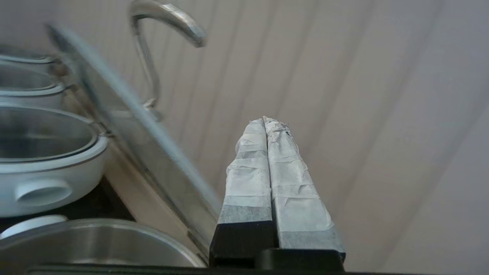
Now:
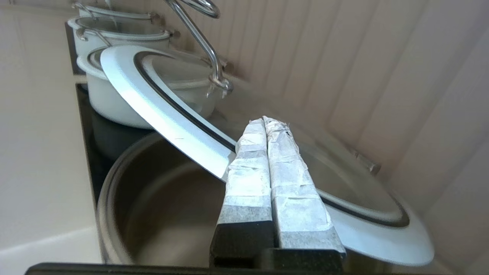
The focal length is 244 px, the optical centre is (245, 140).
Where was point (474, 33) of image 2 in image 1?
[305, 150]
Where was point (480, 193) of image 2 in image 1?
out of view
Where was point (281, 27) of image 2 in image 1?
[171, 105]
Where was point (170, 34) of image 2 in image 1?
[65, 87]
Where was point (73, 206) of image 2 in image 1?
out of view
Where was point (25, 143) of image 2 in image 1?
out of view
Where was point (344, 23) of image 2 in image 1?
[218, 116]
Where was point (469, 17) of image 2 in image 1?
[301, 136]
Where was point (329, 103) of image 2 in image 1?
[211, 186]
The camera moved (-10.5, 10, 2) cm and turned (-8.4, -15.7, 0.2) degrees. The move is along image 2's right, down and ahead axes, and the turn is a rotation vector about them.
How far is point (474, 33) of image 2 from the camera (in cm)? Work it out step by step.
In image 1: (305, 150)
Lens distortion: too large to triangulate
Depth by eye ~ 29.9 cm
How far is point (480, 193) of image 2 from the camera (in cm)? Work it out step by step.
In image 1: out of view, so can't triangulate
Depth by eye ~ 32.1 cm
